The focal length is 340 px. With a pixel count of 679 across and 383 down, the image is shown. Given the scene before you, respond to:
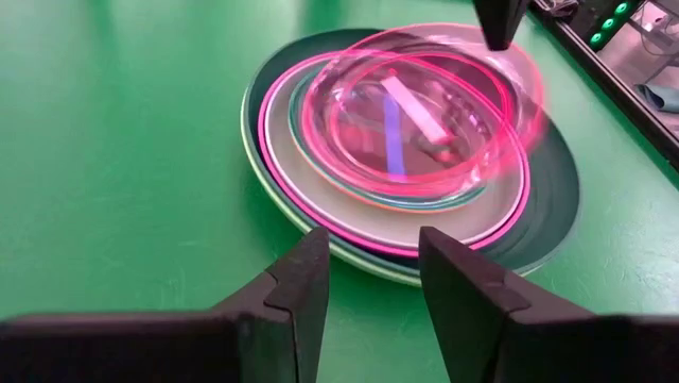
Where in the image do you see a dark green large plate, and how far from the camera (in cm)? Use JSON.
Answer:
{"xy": [551, 202], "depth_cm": 22.9}

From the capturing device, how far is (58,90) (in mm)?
255

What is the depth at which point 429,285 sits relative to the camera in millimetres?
94

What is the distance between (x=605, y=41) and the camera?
9.350 ft

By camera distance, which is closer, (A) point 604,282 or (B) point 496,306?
(B) point 496,306

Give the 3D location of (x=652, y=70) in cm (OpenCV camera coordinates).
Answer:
(252.6, -96.8, 276.5)

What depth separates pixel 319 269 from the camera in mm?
80

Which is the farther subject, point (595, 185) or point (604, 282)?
point (595, 185)

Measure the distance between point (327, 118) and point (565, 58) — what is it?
0.456 metres

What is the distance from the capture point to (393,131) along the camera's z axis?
24.8 centimetres

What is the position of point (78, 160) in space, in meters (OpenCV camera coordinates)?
(-0.169, -0.019, 0.221)

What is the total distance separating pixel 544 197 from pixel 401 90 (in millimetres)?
126

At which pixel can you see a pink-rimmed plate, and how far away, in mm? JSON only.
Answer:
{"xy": [278, 138], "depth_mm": 224}

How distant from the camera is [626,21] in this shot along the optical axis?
272.8cm

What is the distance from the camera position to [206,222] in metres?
0.214

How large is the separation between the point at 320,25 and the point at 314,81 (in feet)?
0.587

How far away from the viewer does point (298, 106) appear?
0.243m

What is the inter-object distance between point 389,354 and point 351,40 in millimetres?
248
